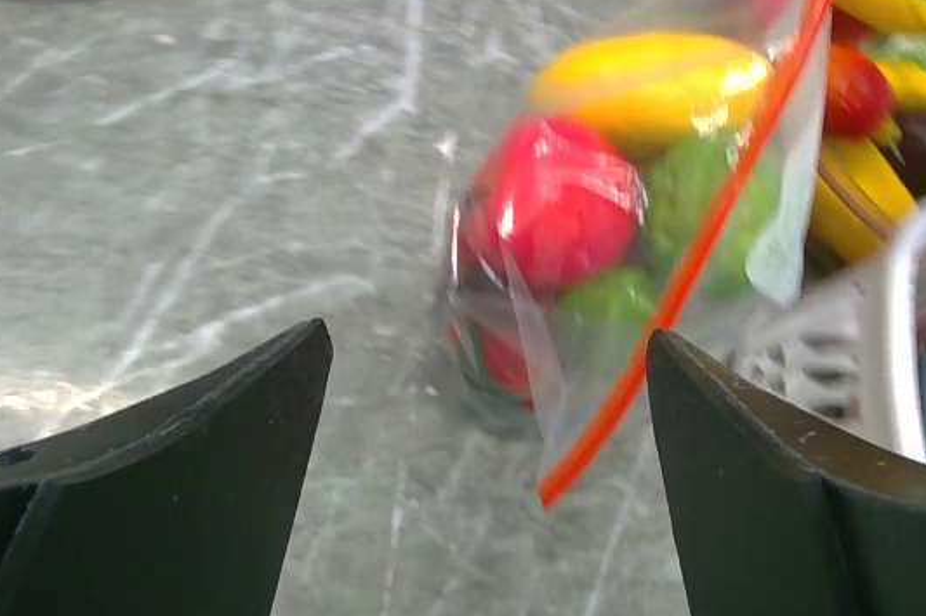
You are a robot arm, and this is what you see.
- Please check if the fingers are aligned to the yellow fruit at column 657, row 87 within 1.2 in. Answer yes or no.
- no
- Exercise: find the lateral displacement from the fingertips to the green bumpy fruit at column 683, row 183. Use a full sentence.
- Laterally, the green bumpy fruit at column 683, row 183 lies away from the gripper tips by 2.8 in to the right.
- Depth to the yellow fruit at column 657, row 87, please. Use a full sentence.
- Looking through the camera, the yellow fruit at column 657, row 87 is about 10.7 in away.
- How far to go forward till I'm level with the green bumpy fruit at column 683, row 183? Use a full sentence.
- Along the tool axis, the green bumpy fruit at column 683, row 183 sits beyond the tool tip by 4.6 in.
